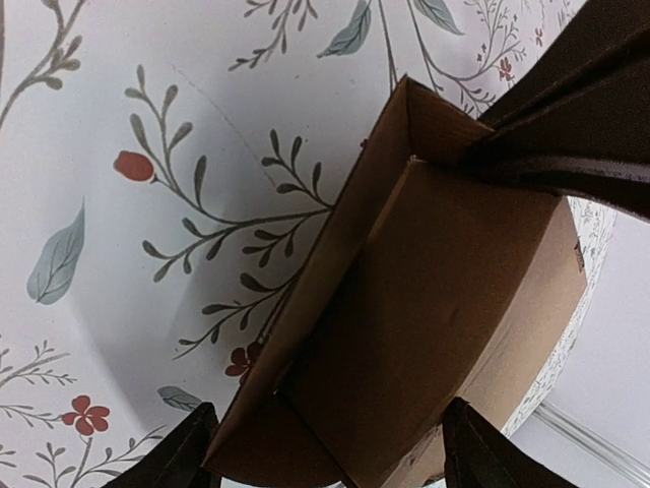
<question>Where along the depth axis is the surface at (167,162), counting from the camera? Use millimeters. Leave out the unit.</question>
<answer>81</answer>
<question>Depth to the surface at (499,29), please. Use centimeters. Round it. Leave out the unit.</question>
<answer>13</answer>
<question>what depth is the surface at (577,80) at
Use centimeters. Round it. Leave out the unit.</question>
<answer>5</answer>
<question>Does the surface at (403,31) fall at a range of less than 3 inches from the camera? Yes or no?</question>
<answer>No.</answer>
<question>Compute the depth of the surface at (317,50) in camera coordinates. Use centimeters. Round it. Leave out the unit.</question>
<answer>9</answer>
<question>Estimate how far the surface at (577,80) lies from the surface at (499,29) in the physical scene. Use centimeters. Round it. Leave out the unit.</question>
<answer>12</answer>
